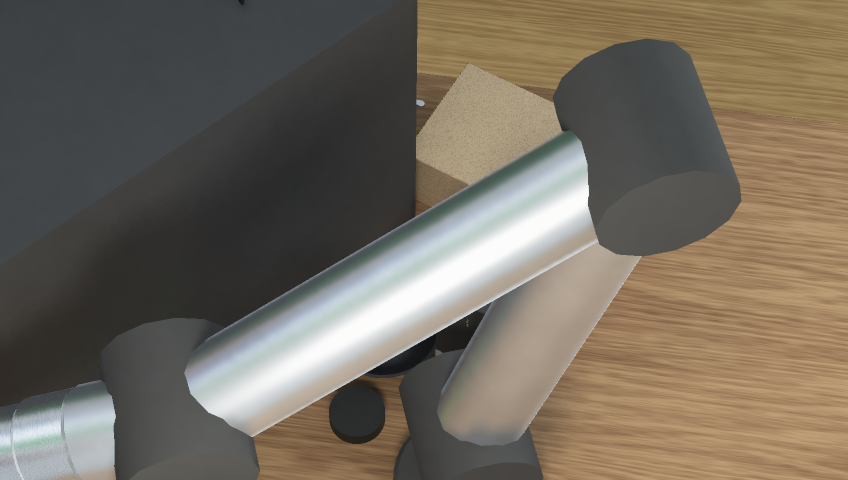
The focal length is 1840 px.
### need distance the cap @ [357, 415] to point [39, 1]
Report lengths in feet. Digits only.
1.5

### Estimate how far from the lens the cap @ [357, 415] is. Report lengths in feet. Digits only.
5.4

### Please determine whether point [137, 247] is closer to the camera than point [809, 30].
Yep

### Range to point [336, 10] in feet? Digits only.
4.8

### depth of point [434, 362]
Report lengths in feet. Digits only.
5.0

